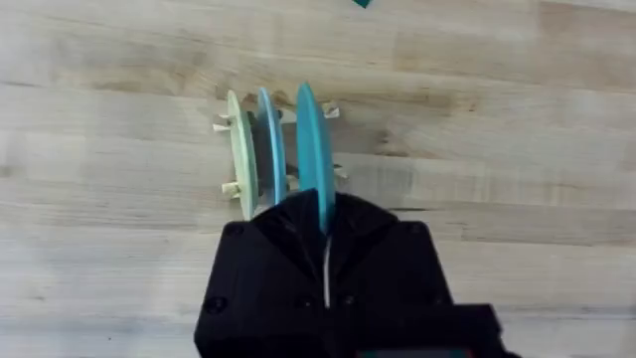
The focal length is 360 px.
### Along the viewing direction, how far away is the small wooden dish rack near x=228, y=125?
It's about 35.6cm away.

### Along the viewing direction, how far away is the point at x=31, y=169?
It's about 35.2cm away.

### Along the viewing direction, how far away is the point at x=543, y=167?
It's about 41.8cm away.

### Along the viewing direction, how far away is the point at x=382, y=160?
It's about 39.4cm away.

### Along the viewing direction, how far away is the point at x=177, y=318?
It's about 38.2cm away.

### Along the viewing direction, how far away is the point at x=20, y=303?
It's about 36.2cm away.

